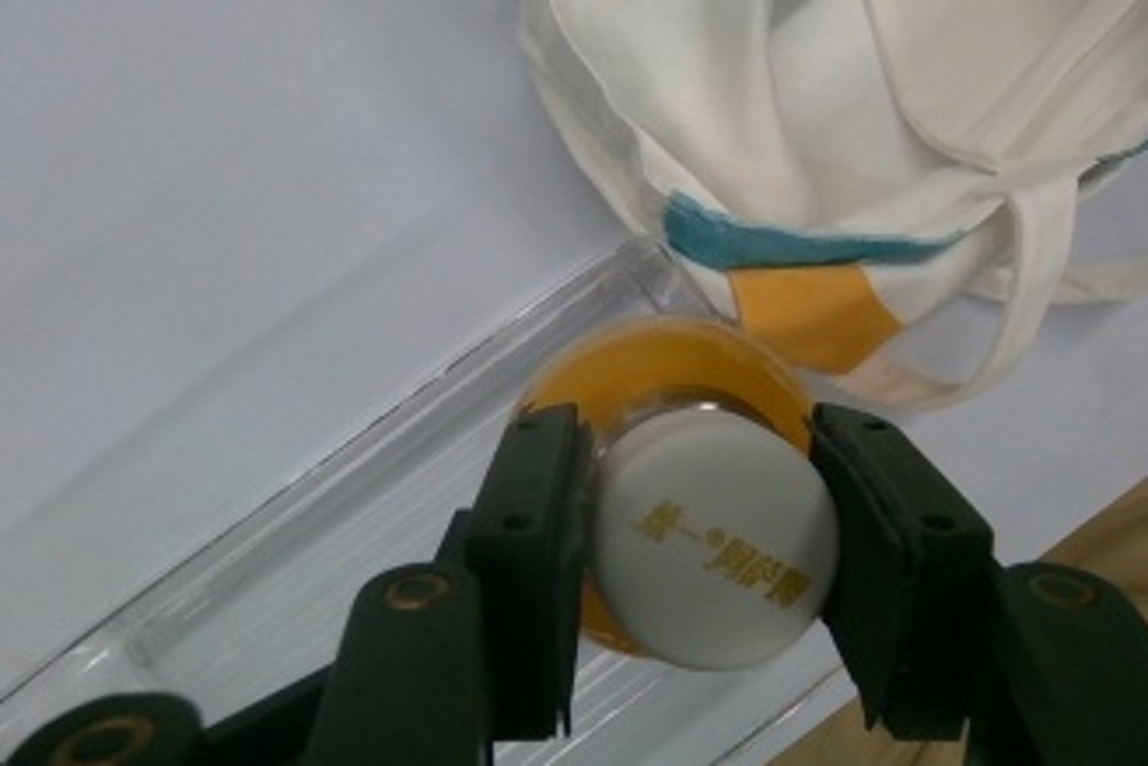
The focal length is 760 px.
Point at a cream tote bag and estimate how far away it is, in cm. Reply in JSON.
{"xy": [855, 148], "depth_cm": 31.4}
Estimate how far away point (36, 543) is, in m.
0.295
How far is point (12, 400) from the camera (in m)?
0.290
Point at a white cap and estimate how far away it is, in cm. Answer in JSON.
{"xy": [719, 533], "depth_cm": 9.0}
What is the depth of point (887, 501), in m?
0.083
